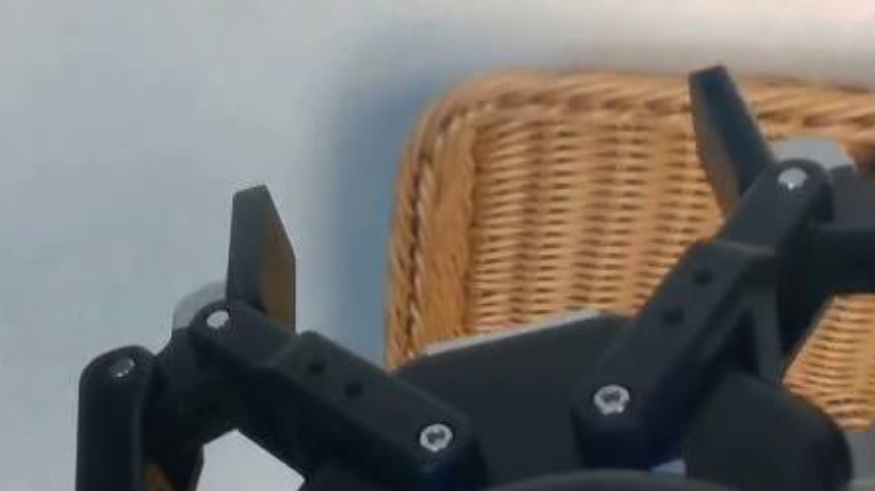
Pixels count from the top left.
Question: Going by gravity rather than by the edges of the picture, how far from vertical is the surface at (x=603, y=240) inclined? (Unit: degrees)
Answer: 88 degrees

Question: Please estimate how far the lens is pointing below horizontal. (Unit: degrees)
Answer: 54 degrees

